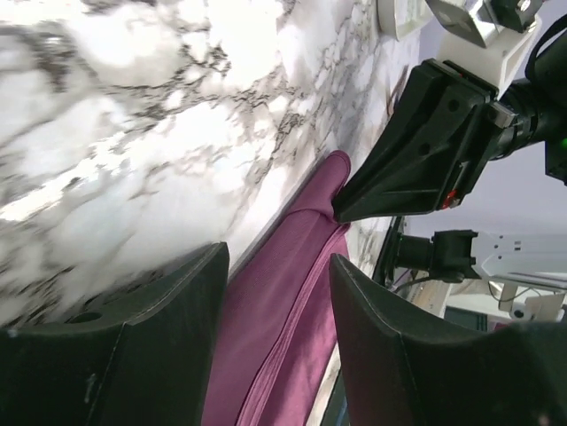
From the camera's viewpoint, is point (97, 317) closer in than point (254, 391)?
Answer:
Yes.
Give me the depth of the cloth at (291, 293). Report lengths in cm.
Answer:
21.2 cm.
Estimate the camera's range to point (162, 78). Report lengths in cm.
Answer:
11.2 cm.
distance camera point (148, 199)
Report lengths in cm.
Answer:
11.3 cm.
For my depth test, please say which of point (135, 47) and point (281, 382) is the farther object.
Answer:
Point (281, 382).
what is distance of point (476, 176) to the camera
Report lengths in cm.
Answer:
25.5 cm.
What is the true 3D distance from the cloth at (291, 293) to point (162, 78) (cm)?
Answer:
14.2 cm.
